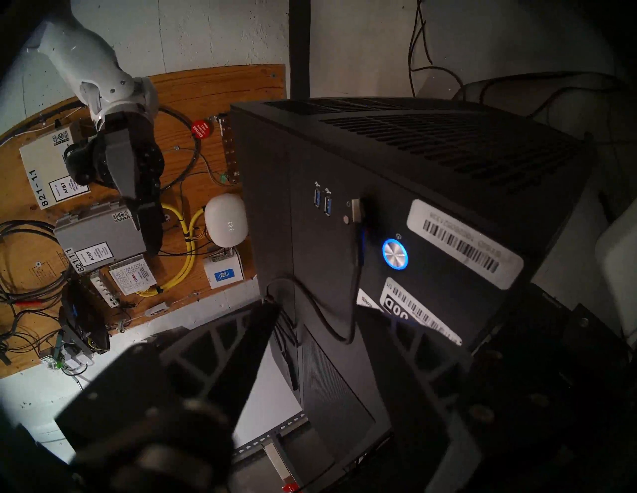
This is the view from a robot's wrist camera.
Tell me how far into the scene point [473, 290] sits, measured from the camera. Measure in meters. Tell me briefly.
About 0.094 meters.
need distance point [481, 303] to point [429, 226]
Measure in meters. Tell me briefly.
The distance is about 0.038 meters.
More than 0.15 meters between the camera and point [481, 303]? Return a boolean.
false
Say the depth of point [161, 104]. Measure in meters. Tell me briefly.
That's 0.851 meters.
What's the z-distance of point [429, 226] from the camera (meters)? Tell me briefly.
Estimated at 0.104 meters.
